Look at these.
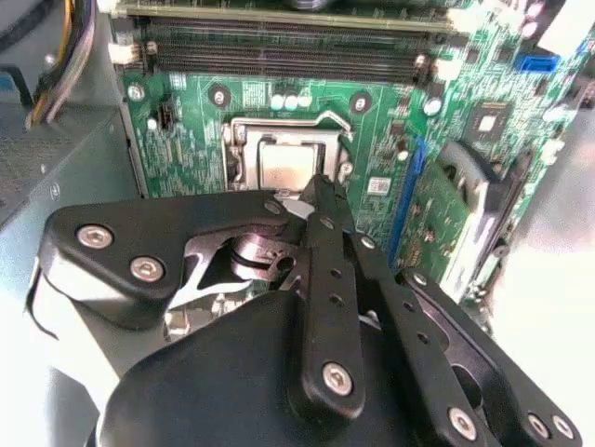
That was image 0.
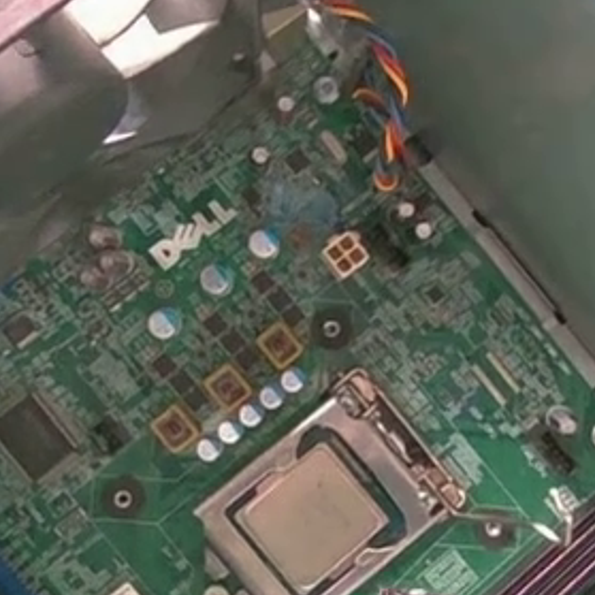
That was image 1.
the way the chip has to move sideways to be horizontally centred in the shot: right.
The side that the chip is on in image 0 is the right.
